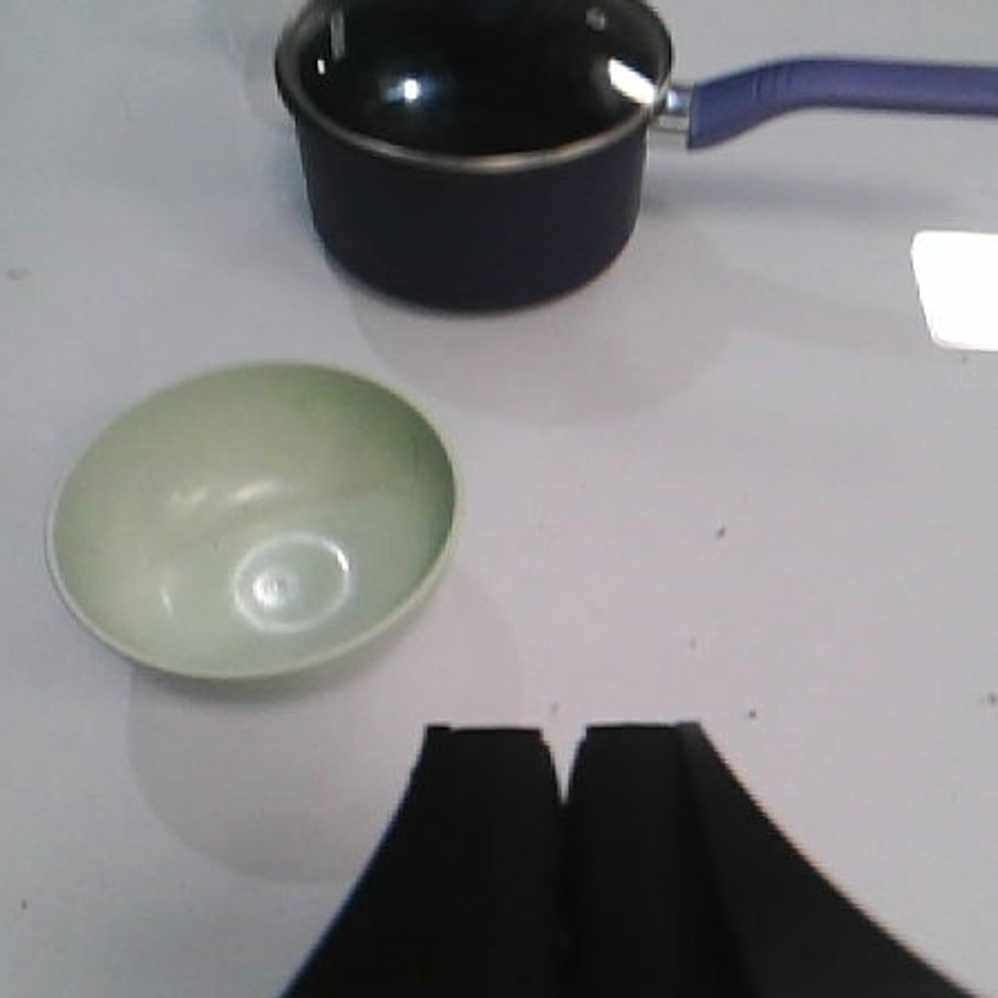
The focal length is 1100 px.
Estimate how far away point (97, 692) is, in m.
0.390
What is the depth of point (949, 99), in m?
0.472
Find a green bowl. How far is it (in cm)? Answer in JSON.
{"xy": [253, 524], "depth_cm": 43.9}
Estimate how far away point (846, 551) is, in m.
0.444
